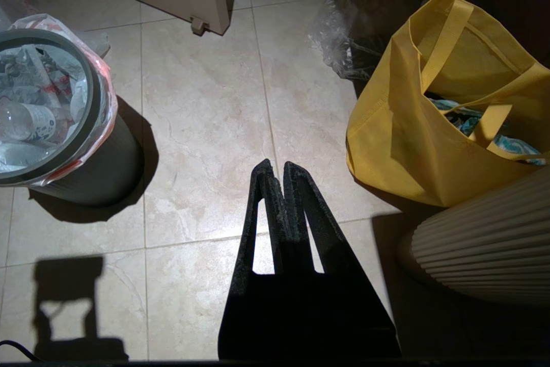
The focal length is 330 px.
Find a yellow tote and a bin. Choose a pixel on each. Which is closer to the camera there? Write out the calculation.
Yellow tote: pixel (455, 56), depth ≈ 46.9 cm
Bin: pixel (104, 179), depth ≈ 62.7 cm
Depths: 46.9 < 62.7
Closer to the camera: yellow tote
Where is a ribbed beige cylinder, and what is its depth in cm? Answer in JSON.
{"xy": [496, 246], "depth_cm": 37.9}
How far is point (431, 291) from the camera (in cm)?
65.0
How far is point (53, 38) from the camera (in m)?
0.528
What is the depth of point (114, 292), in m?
0.678
